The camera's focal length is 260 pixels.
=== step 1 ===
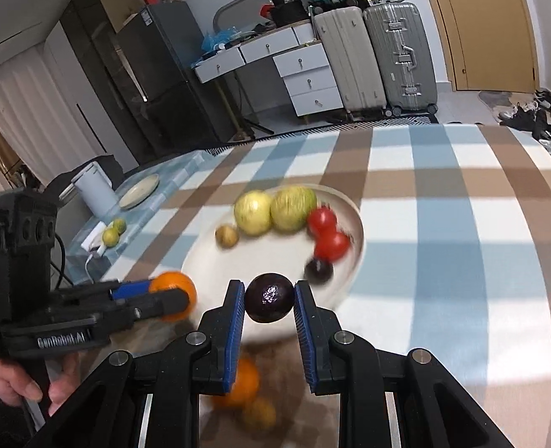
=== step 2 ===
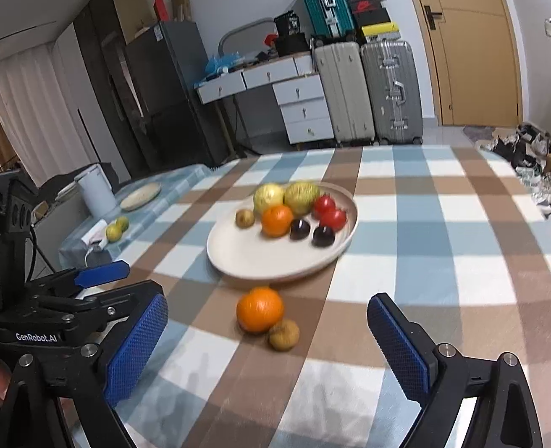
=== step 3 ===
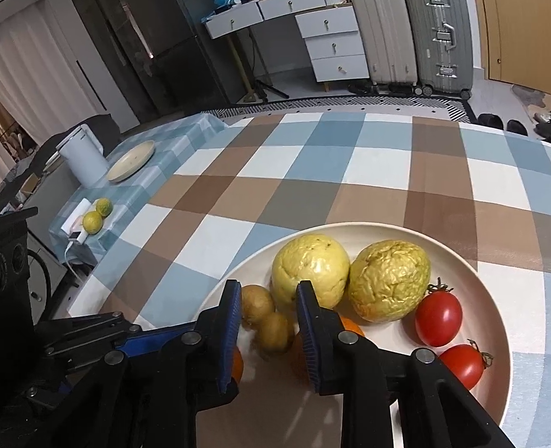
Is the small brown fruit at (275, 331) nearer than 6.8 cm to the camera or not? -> no
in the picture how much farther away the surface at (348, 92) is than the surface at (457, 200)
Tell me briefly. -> Around 128.9 cm deeper.
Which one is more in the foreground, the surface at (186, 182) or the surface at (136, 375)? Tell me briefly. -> Should be the surface at (136, 375).
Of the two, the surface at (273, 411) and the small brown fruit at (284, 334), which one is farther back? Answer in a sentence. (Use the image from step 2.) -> That would be the small brown fruit at (284, 334).
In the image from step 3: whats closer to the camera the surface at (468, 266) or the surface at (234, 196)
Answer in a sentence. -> It's the surface at (468, 266).
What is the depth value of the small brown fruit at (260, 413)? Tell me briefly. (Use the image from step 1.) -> Somewhere near 13.9 cm.
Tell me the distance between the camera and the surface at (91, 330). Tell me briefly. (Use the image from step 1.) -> Approximately 11.3 cm.
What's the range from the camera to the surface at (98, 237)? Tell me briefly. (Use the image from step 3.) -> 52.0 cm from the camera.
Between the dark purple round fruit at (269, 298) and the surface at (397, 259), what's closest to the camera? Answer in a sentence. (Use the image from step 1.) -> I'd say the dark purple round fruit at (269, 298).
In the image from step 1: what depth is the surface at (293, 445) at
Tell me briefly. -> Somewhere near 12.8 cm.
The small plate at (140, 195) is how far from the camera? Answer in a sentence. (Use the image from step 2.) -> The camera is 94.6 cm from the small plate at (140, 195).
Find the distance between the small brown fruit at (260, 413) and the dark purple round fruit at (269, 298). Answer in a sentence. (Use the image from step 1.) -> My estimate is 9.7 cm.
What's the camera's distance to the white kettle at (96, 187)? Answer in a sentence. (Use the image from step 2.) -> It's roughly 95.3 cm from the lens.
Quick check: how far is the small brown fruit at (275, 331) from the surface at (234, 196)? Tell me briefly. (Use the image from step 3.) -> Somewhere around 17.9 cm.
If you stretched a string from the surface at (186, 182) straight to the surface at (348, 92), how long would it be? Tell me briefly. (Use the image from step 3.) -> About 150.9 cm apart.
